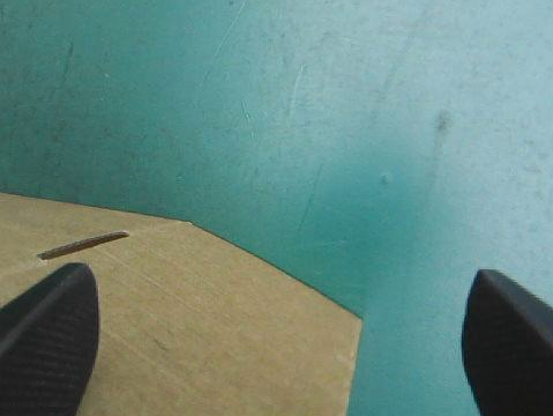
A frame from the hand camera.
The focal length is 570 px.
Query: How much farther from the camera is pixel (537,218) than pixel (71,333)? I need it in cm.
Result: Around 15.6 centimeters.
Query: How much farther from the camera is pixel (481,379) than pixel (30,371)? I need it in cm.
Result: Around 2.1 centimeters.
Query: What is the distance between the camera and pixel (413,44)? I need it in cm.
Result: Around 26.5 centimeters.
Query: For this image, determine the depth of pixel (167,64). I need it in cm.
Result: Around 28.7 centimeters.
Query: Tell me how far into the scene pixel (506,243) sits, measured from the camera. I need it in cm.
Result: Around 26.9 centimeters.
